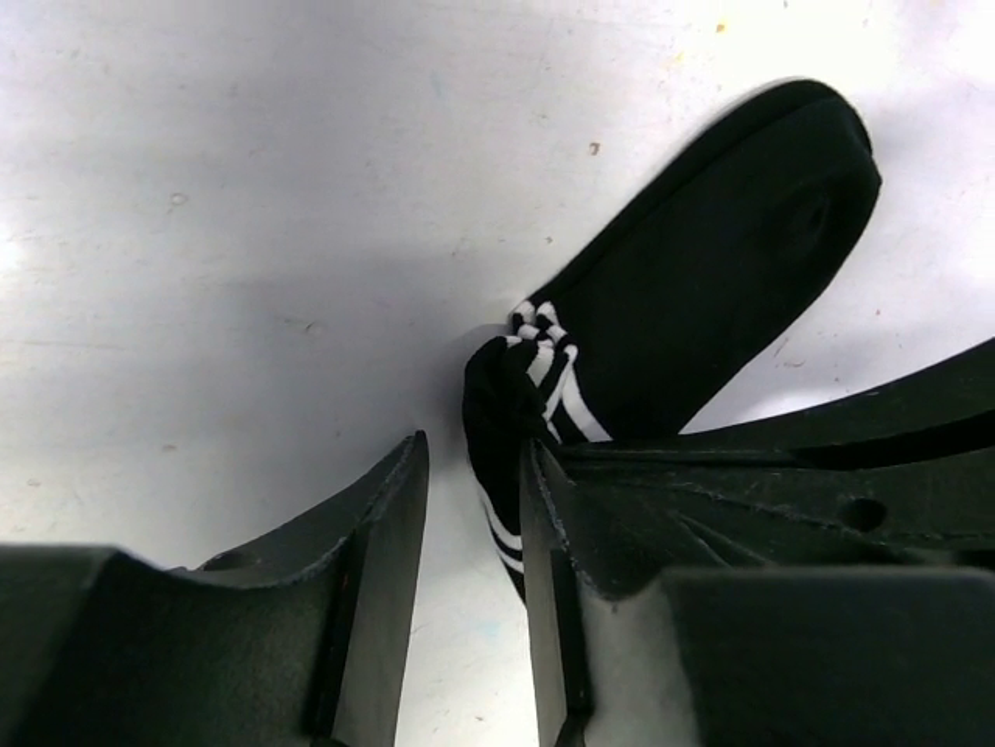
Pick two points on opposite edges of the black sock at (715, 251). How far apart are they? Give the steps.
Actual size ~ 15.6 cm
Edges: (483, 489), (854, 110)
Size in the image = sqrt((854 - 483)**2 + (489 - 110)**2) = 530 px
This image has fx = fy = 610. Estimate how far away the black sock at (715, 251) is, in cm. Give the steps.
Depth = focal length * actual size / size in the image = 610 * 15.6 / 530 = 18.0 cm
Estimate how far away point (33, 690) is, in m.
0.029
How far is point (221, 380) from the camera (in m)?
0.119
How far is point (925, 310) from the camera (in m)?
0.275
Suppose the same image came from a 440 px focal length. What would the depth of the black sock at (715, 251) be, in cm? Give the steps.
Depth = focal length * actual size / size in the image = 440 * 15.6 / 530 = 13.0 cm
